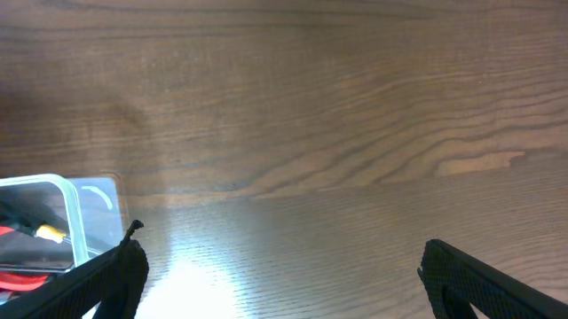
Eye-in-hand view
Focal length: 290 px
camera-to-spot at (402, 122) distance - 34.6 centimetres
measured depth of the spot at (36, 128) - 31.2 centimetres
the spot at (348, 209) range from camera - 34.3 centimetres
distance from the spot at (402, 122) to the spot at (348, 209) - 12.3 centimetres
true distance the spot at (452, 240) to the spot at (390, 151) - 13.8 centimetres
